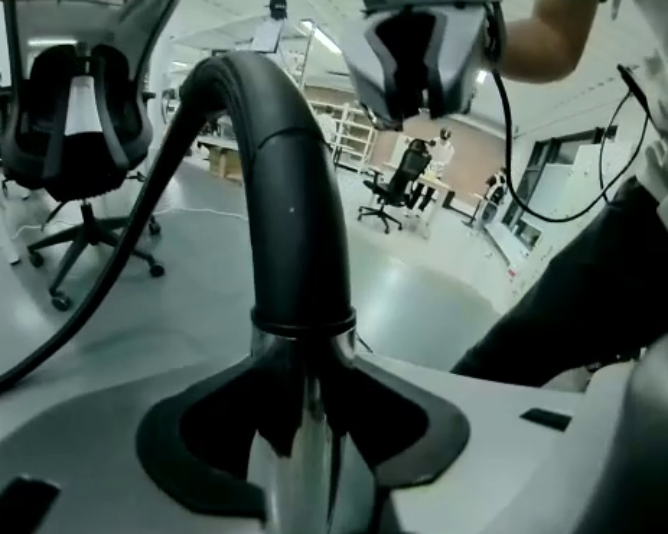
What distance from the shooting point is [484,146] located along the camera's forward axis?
521.4 cm

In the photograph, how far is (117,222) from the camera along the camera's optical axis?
2.272 feet

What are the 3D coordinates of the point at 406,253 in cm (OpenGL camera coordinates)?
(81.7, 14.8, -246.4)

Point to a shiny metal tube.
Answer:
(296,461)

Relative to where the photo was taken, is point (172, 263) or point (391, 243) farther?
point (391, 243)

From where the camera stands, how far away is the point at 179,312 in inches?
25.26

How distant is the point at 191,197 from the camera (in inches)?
54.72

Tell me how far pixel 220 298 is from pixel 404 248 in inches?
87.24

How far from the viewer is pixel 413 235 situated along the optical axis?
3.06 m

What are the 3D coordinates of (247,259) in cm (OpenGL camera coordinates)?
(-41.7, 3.5, -100.4)

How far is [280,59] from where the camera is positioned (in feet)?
4.47

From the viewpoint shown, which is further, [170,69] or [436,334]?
[170,69]

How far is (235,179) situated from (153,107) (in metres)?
1.88

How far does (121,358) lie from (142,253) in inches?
16.33

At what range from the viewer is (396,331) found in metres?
0.99

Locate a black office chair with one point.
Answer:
[81, 100]

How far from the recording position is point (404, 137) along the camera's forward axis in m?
5.35

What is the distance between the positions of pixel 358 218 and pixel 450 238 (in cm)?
176.5

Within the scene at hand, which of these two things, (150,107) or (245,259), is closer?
(245,259)
